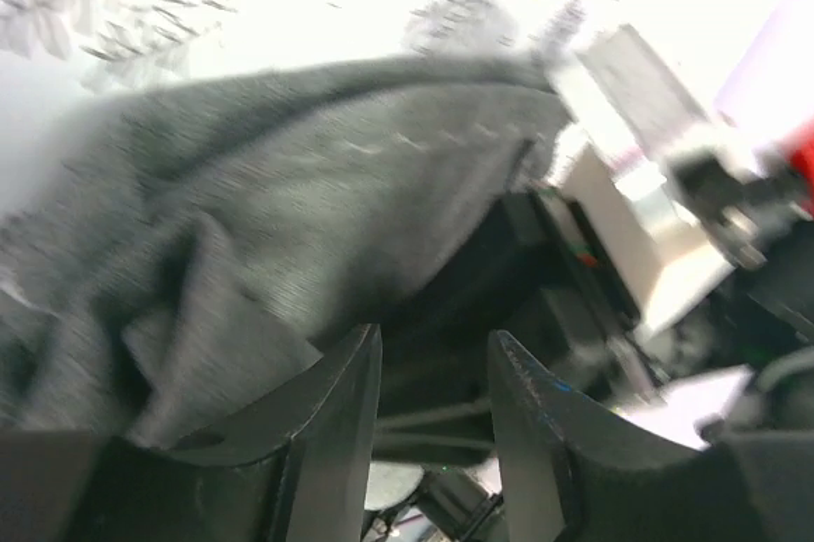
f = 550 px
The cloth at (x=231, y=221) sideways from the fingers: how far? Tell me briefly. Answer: Probably 2.0 inches left.
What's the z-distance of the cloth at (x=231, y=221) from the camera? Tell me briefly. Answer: Around 5.3 inches.
